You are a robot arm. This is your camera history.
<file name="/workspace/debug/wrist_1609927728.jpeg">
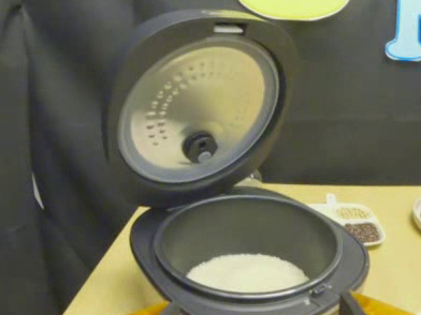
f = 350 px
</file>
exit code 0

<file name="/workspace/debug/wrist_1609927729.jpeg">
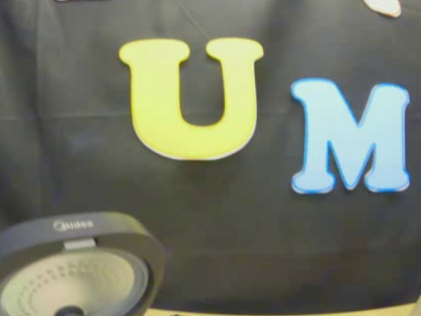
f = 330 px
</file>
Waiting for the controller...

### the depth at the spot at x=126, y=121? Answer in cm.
Depth: 77.5 cm.

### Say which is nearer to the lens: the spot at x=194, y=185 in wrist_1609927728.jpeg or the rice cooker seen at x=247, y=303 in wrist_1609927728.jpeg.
The rice cooker seen at x=247, y=303 in wrist_1609927728.jpeg, by the look of it.

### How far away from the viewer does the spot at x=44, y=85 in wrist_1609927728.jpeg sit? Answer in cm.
I'd say 83.4 cm.

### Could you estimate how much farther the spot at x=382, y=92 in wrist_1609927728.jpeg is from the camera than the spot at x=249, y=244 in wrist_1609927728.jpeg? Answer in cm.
28.0 cm, approximately.

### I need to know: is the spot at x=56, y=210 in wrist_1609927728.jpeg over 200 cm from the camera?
no

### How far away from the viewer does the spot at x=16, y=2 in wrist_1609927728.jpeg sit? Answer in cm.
71.1 cm, roughly.

